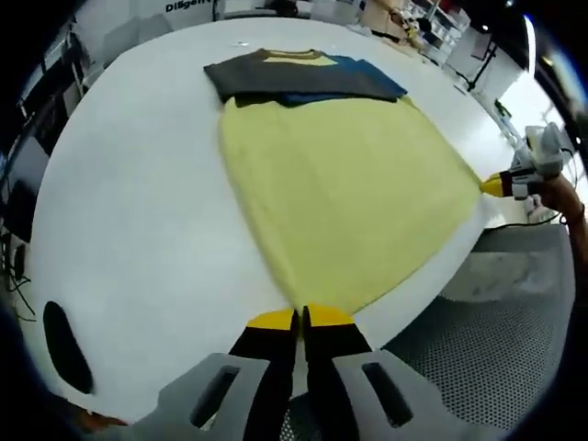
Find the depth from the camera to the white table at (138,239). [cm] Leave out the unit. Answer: 11.7
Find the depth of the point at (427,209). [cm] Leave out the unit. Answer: 17.9
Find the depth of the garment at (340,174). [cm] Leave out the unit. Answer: 17.2
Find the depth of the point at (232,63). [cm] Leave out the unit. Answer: 23.4
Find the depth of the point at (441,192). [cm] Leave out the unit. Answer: 19.6
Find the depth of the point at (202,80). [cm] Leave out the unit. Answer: 21.2
